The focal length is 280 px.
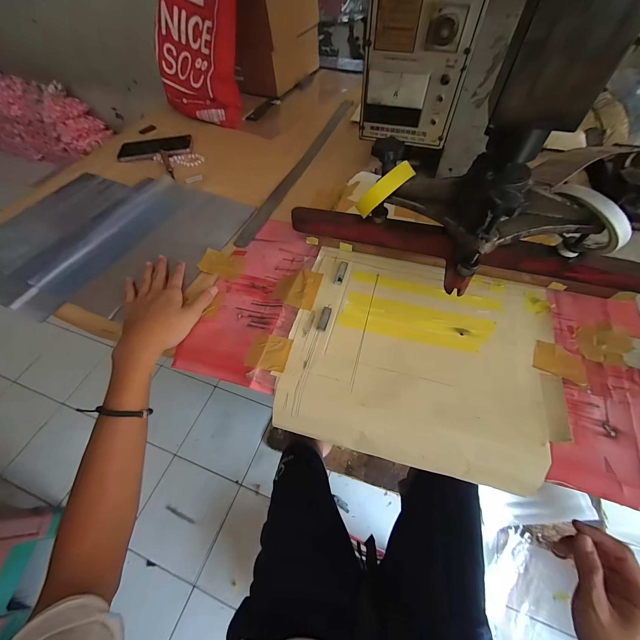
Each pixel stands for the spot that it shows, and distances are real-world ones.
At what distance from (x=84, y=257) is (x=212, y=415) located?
2.828 ft

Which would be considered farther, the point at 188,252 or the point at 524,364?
the point at 188,252

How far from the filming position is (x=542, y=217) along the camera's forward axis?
0.310 m

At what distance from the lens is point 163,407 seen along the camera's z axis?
111.7cm

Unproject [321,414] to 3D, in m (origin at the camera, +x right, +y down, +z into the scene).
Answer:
(0.002, 0.114, 0.342)

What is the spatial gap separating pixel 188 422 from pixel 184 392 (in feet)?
0.415

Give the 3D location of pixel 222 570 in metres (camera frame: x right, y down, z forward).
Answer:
(-0.331, 0.852, 0.972)

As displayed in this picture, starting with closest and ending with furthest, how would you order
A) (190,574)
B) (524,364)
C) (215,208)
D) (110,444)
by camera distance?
1. (110,444)
2. (524,364)
3. (215,208)
4. (190,574)

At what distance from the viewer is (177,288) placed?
1.355 ft

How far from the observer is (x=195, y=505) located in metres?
1.051

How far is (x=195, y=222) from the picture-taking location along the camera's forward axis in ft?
1.735

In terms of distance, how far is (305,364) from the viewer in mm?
360

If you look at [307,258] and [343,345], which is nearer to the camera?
[343,345]

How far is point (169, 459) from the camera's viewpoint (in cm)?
111.4

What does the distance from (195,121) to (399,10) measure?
577 millimetres

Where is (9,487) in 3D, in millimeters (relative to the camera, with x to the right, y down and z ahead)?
(-1246, 671, 1162)

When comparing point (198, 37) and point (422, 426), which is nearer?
point (422, 426)

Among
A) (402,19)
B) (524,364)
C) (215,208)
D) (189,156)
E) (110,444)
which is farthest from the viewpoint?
(189,156)

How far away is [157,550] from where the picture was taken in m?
0.985

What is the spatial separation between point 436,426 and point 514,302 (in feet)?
0.722

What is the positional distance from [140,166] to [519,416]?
2.750 ft

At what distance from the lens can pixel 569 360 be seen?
35.0 cm

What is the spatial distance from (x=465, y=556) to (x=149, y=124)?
1.141 metres
